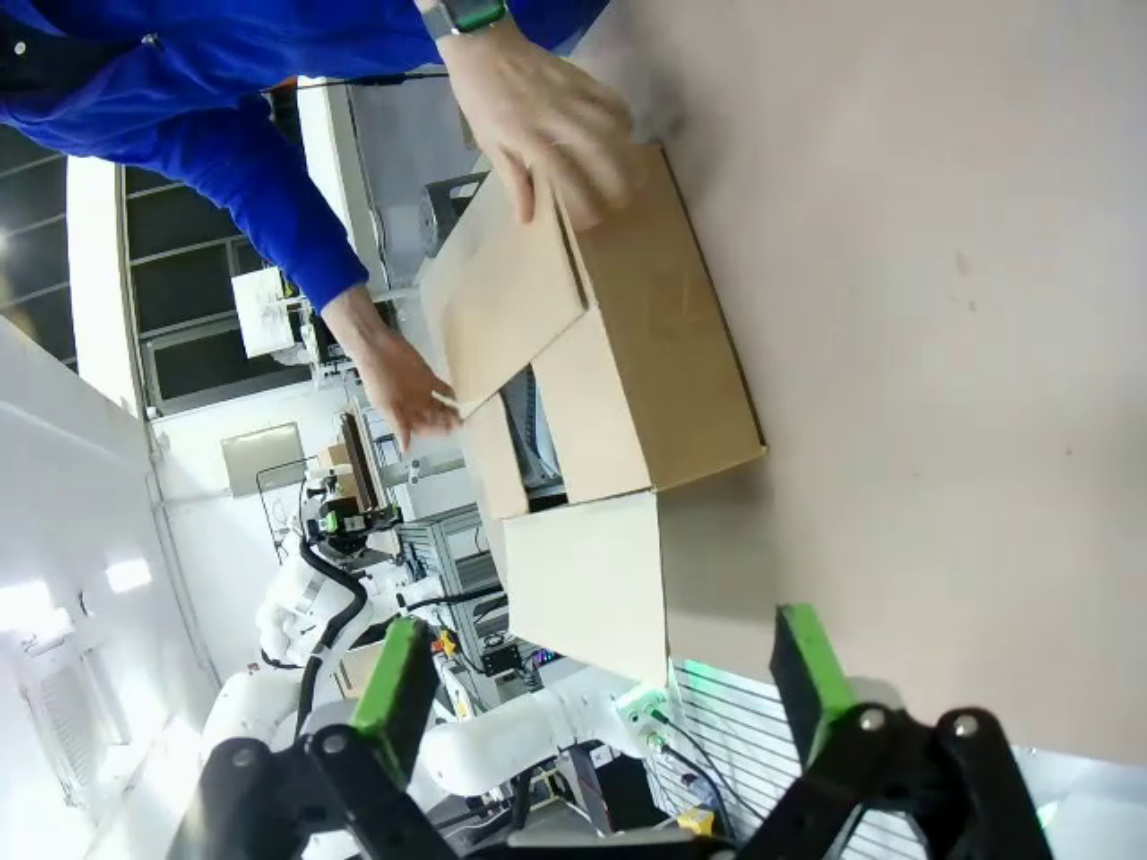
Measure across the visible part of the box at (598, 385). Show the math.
Real size: about 32.1 cm
Edge pixels: (548, 188), (667, 653)
Size in pixels = sqrt((667 - 548)^2 + (653 - 188)^2) = 480 px
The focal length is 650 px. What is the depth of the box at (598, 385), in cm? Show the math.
Depth = focal length * real size / size in pixels = 650 * 32.1 / 480 = 43.5 cm
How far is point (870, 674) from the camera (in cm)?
40.6
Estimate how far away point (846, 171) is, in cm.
32.6
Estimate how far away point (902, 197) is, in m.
0.300
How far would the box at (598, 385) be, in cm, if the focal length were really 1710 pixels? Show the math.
Depth = focal length * real size / size in pixels = 1710 * 32.1 / 480 = 114.4 cm
